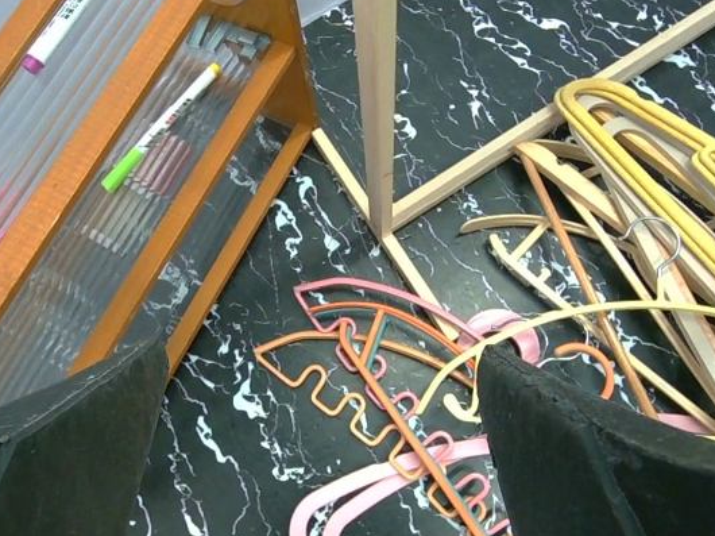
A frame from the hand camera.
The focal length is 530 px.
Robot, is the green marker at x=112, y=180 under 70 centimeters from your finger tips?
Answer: Yes
